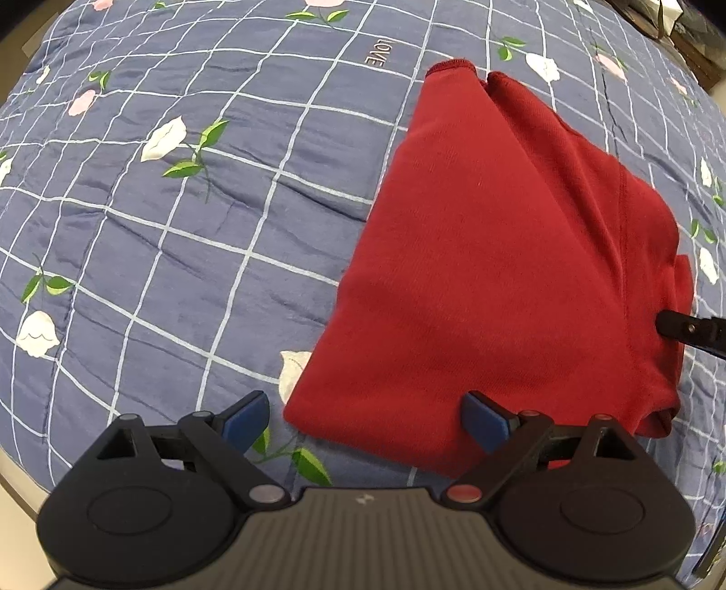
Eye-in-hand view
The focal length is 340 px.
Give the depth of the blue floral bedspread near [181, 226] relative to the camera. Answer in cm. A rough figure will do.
20 centimetres
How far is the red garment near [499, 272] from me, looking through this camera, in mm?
160 millimetres
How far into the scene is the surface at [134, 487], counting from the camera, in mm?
52 millimetres
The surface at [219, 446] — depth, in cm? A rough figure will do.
8 centimetres
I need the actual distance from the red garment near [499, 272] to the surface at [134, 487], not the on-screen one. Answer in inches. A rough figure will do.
7 inches
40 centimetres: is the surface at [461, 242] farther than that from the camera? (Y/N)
N
